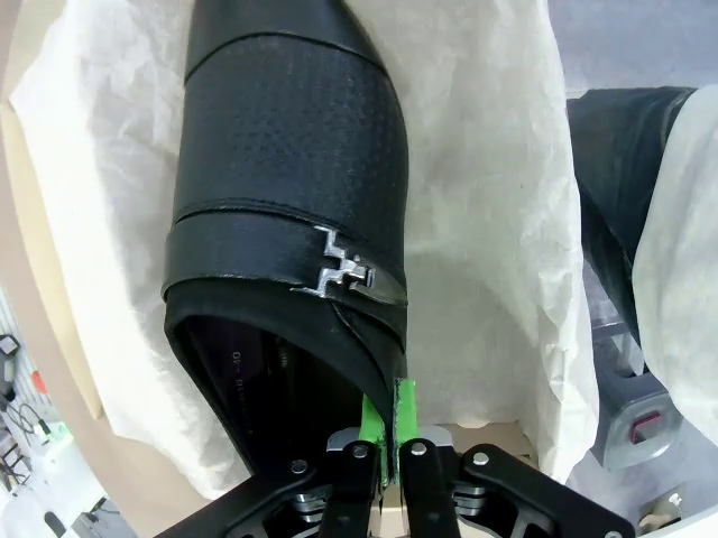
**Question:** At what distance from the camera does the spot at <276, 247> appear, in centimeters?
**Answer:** About 11 cm.

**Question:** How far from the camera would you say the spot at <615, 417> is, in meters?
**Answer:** About 0.82 m.

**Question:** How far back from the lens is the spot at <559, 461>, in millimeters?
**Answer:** About 181 mm.

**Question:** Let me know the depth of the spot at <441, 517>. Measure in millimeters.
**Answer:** About 74 mm.

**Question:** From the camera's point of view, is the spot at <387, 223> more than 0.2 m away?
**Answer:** No.

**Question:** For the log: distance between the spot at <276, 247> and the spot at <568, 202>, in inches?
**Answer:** About 4 in.

